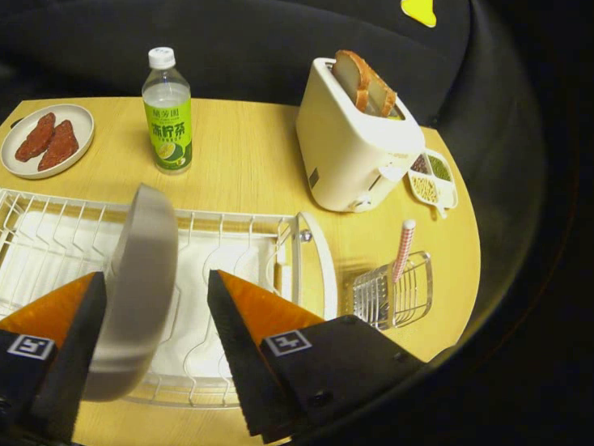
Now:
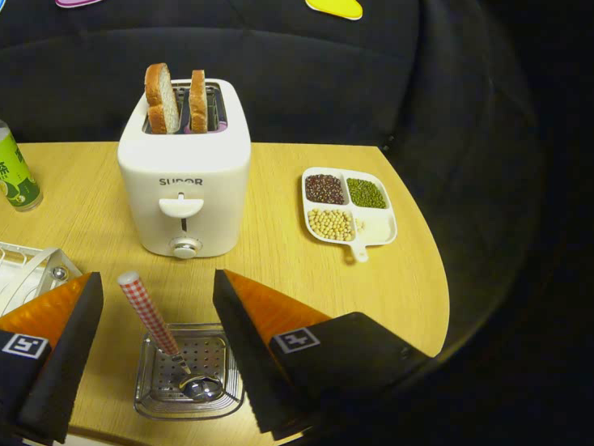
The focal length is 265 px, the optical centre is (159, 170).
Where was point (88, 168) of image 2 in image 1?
[226, 129]
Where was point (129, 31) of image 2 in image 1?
[264, 0]
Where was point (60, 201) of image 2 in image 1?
[212, 163]
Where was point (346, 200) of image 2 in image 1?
[429, 171]
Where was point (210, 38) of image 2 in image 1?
[331, 20]
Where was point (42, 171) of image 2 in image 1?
hidden
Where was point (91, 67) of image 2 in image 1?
[220, 27]
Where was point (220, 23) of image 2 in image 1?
[341, 9]
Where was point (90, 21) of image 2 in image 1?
out of view
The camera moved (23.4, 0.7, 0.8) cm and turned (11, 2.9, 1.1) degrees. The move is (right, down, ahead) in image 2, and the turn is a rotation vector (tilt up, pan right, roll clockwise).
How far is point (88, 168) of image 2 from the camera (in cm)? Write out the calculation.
Match in image 1: (226, 129)
Lens distortion: too large to triangulate
Depth ≈ 48.4 cm
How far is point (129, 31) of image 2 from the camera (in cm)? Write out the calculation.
Match in image 1: (264, 0)
Lens distortion: too large to triangulate
Depth ≈ 44.7 cm
